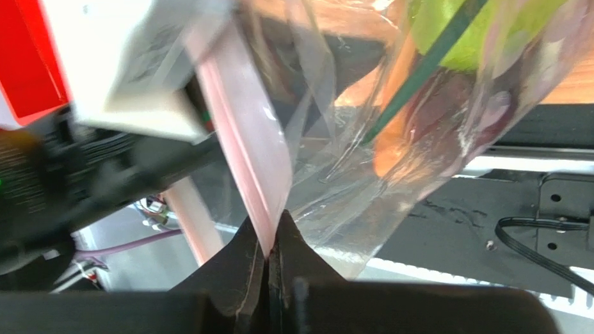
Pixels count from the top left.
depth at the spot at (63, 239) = 173 millimeters
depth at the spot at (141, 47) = 93 millimeters
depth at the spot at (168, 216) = 617 millimeters
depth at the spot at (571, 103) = 286 millimeters
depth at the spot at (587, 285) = 300 millimeters
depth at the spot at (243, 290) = 78 millimeters
